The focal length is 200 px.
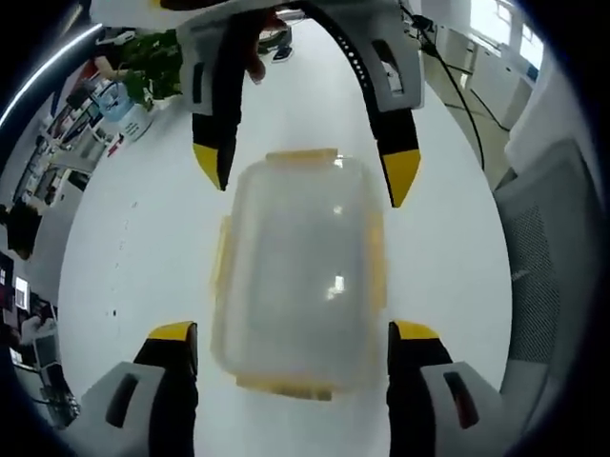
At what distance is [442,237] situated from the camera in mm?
181

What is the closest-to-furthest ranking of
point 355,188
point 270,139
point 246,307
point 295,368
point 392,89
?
point 392,89
point 295,368
point 246,307
point 355,188
point 270,139

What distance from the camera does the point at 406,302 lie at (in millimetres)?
166

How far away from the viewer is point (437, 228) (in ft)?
0.610

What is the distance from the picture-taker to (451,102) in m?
1.300

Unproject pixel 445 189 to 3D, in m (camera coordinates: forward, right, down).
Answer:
(0.200, 0.179, -0.051)

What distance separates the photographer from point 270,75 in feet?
1.240

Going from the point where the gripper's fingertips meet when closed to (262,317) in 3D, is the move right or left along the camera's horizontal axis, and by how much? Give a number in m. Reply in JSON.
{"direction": "left", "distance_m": 0.035}

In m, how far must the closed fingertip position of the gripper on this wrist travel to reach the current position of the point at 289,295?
0.066

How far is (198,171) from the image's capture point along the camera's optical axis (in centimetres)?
28.1

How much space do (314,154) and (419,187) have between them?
0.140 metres

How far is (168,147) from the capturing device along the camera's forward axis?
1.115ft

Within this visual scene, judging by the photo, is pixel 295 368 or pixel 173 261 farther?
pixel 173 261

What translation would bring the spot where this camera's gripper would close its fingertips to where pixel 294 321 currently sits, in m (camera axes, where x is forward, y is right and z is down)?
(0.054, -0.003, 0.035)

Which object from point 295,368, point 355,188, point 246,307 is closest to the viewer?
point 295,368

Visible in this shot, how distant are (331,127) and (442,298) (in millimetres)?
264

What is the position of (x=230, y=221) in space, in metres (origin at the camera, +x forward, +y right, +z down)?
(0.233, -0.085, -0.012)

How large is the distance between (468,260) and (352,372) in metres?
0.170

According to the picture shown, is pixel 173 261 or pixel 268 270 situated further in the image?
pixel 173 261

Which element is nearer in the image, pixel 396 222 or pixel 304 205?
pixel 396 222

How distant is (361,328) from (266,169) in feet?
0.711

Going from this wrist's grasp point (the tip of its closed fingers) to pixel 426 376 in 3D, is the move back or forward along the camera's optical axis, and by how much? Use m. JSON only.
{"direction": "back", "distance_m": 0.075}

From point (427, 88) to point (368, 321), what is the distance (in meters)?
0.459

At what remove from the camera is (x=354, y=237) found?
7.86 inches

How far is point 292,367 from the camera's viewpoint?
160 mm

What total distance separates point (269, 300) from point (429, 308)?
0.160m

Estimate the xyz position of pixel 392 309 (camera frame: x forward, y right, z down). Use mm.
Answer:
(166, 85, 74)
